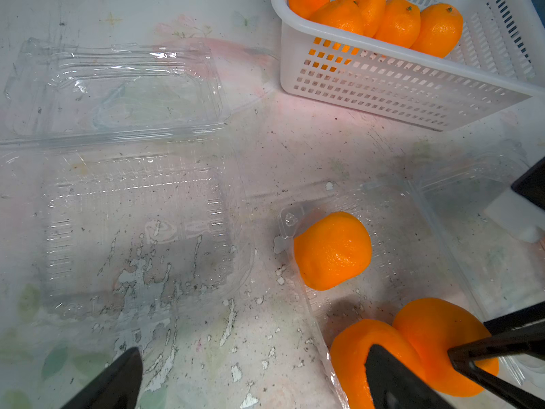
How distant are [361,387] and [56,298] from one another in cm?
27.0

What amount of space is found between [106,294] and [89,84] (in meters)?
0.238

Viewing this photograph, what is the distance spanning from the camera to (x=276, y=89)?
0.339 metres

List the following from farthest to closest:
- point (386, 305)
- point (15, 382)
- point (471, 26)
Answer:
point (471, 26), point (386, 305), point (15, 382)

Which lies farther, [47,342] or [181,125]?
[181,125]

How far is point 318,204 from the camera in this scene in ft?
0.942

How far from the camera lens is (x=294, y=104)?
1.105 ft

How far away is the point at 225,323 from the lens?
21.3cm

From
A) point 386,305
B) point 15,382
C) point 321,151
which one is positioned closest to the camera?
point 15,382

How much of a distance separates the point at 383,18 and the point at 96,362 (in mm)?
486

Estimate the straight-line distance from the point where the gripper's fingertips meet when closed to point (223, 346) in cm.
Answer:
14.0

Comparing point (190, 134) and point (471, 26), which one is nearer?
point (190, 134)

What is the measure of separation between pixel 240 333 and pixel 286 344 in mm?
47

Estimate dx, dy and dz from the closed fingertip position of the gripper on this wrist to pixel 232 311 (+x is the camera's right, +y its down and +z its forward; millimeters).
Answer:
(-32, 44, 127)

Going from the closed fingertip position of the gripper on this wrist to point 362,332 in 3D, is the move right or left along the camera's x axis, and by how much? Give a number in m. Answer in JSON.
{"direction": "right", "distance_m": 0.088}

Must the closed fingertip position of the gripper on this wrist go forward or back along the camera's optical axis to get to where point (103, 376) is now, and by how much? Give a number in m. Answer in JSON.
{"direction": "back", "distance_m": 0.024}

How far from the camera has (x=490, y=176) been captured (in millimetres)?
379

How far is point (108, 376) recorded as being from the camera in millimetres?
68

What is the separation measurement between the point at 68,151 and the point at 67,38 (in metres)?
0.162

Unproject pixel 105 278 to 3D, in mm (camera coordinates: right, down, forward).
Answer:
(-159, 66, 202)

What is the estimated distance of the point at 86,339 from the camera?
0.181 m

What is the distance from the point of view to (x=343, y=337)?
211 millimetres

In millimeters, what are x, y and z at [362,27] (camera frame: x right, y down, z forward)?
(106, -196, 296)

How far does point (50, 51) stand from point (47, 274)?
262 mm

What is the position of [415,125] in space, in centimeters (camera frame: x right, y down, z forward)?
(21.8, -11.2, 38.1)

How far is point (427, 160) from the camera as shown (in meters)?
0.359

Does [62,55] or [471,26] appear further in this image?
[471,26]
